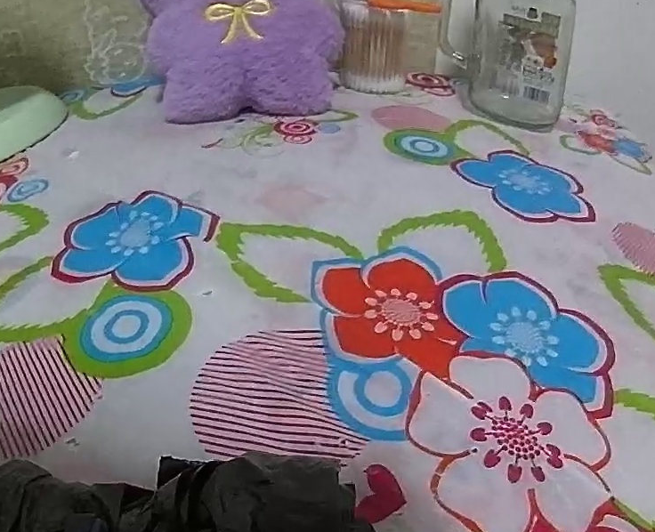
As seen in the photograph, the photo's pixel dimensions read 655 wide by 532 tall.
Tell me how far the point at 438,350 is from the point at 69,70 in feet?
1.457

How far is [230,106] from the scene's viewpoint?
0.365m

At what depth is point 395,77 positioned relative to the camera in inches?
17.05

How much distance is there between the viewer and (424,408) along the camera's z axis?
16.7 centimetres

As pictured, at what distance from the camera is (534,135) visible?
385 mm

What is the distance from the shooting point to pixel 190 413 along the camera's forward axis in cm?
16.0

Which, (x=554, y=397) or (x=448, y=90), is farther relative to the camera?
(x=448, y=90)

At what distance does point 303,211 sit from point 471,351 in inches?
4.40

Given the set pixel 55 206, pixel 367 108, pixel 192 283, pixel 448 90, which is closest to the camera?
pixel 192 283

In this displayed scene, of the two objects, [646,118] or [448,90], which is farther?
[646,118]

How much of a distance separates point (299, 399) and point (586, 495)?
9.6cm

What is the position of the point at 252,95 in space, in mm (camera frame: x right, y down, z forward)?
(-47, -120, 367)

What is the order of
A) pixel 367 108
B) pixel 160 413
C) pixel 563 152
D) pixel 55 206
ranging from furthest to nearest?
1. pixel 367 108
2. pixel 563 152
3. pixel 55 206
4. pixel 160 413

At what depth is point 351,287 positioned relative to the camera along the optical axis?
216 millimetres

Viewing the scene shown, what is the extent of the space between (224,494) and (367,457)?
0.070 m

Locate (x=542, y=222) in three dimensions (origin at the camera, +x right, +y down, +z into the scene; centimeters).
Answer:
(11.3, -2.7, 27.3)

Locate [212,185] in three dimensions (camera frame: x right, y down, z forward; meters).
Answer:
(-0.059, -0.044, 0.286)

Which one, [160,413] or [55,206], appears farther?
[55,206]

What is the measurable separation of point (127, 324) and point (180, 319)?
20 mm

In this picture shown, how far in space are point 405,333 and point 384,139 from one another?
0.184 m

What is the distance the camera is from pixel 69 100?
435 millimetres

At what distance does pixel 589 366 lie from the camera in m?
0.189

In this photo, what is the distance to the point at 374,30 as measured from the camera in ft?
1.322
